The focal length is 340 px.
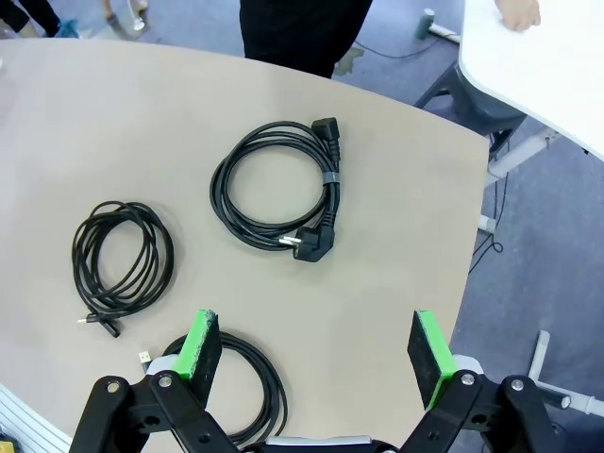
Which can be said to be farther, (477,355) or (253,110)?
(477,355)

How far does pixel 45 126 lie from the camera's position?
1.394 feet

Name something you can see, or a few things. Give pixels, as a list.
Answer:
- plug-ended cable (328, 189)
- thinner cable (79, 253)

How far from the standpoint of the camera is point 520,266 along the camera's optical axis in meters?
1.285

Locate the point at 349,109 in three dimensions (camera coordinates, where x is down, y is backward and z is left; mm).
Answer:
(-164, -427, -61)

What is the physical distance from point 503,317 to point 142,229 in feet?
4.604

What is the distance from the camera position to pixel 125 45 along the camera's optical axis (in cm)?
45.1

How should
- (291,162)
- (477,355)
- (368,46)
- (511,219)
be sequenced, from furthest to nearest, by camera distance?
(368,46) > (511,219) > (477,355) > (291,162)

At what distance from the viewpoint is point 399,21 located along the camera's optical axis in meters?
1.514

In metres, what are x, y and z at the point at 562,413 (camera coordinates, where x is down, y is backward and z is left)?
(0.898, -1.171, -1.294)

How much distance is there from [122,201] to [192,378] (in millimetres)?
375

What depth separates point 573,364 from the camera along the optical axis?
1.197 metres

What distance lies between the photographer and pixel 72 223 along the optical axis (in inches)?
15.61

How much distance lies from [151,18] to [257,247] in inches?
74.45

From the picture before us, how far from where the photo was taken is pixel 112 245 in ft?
1.284

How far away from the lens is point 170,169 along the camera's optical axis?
410mm

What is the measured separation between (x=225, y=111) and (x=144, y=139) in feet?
0.383

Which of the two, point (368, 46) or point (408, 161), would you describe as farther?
point (368, 46)
